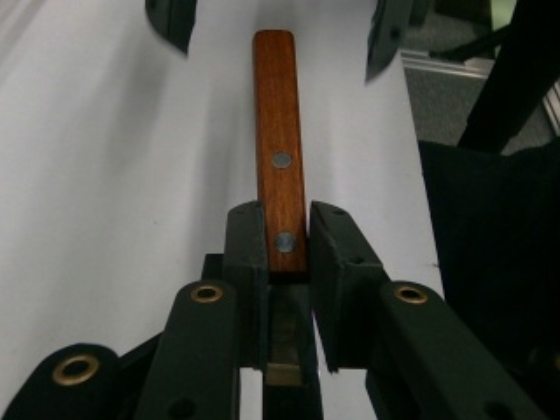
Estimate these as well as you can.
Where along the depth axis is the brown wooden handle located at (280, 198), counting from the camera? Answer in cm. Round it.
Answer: 9 cm
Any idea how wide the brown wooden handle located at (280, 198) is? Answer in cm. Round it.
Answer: 1 cm
